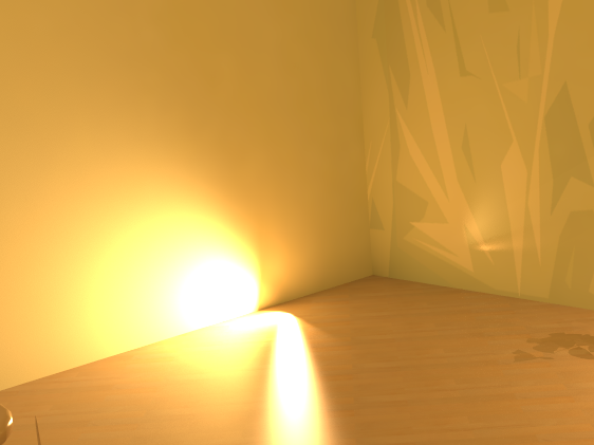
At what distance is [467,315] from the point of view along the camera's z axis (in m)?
4.50

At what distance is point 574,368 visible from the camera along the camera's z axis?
366 cm

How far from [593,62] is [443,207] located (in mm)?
1149

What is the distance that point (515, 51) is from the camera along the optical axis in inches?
178

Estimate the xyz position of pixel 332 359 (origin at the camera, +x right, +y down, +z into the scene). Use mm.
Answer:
(153, 592, 4009)

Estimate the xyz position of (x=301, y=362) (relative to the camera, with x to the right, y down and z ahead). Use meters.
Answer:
(0.02, 0.60, 4.01)

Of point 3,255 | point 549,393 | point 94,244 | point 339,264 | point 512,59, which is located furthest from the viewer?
point 339,264

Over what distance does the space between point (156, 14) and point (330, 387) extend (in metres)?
1.90

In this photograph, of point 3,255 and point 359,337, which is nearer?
point 3,255

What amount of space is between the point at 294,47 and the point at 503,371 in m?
2.12

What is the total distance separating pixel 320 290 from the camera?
520cm

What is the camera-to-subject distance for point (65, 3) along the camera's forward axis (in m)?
4.05

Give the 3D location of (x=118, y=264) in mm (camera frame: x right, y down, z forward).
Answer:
(-814, 195, 4315)

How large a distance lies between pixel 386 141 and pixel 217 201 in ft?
3.62

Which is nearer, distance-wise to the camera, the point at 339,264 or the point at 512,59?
the point at 512,59

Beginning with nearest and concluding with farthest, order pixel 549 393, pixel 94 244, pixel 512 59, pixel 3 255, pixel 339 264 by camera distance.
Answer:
pixel 549 393 < pixel 3 255 < pixel 94 244 < pixel 512 59 < pixel 339 264

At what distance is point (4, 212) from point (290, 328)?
1.43m

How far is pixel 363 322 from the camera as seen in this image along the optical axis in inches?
178

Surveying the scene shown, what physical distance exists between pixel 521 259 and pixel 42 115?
238 centimetres

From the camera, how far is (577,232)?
4.42 m

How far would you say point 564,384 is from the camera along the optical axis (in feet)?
11.5

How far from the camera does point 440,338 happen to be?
418cm

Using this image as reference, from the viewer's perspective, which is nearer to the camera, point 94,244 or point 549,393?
point 549,393
